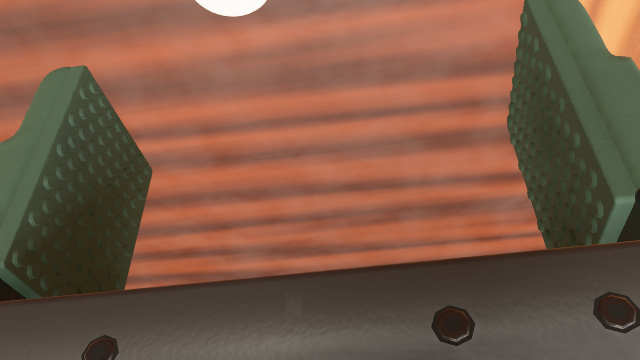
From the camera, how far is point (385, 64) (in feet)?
1.371

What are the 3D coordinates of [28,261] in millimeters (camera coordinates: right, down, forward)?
(-51, 14, 95)

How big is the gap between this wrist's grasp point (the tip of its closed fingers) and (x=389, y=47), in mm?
292

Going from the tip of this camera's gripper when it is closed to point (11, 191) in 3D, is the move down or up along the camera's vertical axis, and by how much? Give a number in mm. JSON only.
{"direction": "down", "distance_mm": 22}

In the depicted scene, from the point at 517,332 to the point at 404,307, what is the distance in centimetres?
1.3

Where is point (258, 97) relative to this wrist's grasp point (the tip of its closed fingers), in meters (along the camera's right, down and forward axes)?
(-0.048, -0.047, 0.311)

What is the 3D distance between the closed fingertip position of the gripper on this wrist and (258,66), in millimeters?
298

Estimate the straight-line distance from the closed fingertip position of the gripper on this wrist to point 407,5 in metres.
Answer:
0.276

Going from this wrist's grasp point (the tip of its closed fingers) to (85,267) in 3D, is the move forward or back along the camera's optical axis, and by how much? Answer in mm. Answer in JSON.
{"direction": "back", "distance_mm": 19}

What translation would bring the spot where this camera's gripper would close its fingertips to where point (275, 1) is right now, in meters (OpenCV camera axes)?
(-0.028, -0.103, 0.244)

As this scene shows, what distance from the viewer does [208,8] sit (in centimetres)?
19.6

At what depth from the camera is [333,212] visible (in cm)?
56.5

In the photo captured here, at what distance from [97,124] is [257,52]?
0.296m

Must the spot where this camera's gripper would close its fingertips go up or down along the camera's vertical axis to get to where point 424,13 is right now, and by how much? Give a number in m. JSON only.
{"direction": "up", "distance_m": 0.098}

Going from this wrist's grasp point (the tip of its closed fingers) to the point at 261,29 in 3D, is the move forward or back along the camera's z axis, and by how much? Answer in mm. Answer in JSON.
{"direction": "forward", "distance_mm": 261}

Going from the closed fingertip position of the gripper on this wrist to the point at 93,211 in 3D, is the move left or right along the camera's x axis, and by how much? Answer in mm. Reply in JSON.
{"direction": "left", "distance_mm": 46}

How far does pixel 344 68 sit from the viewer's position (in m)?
0.420

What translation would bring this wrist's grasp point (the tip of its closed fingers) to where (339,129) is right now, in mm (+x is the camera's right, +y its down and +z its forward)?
(19, -24, 341)

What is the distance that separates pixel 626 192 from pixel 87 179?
0.101 metres

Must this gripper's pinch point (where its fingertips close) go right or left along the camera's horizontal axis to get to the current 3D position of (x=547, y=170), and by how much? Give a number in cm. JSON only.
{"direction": "right", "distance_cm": 4.7}
